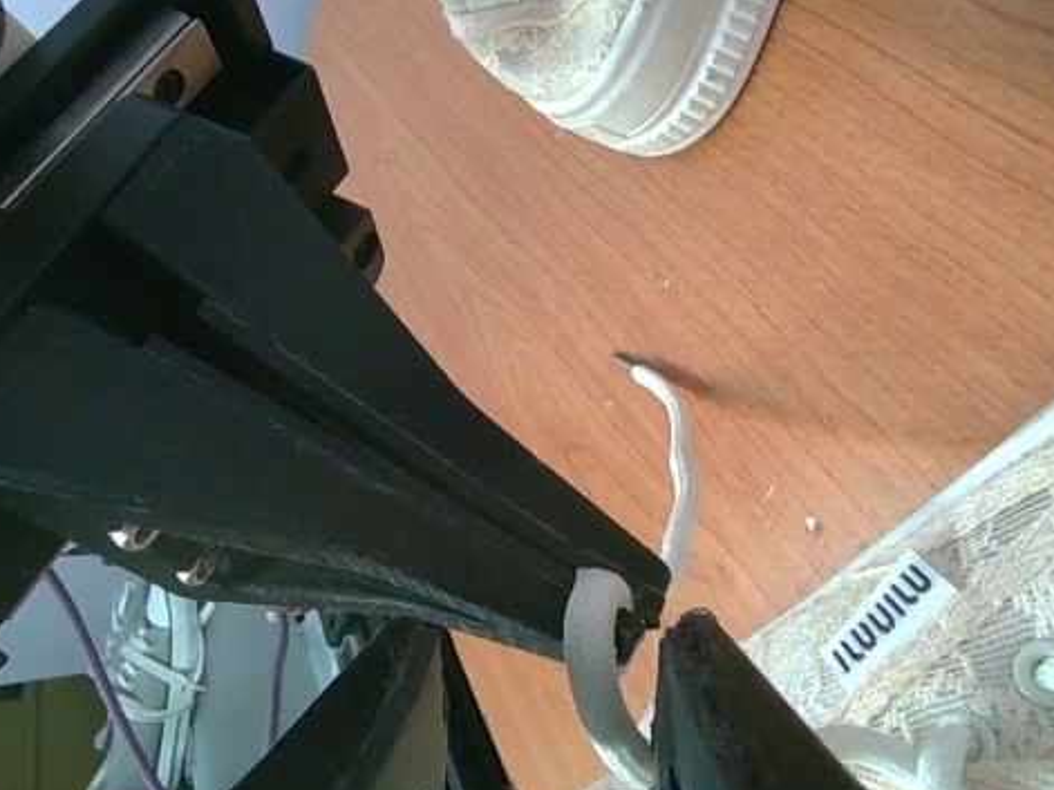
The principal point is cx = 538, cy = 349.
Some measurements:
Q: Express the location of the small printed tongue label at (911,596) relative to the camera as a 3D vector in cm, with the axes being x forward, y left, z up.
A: (14.0, -6.0, -4.0)
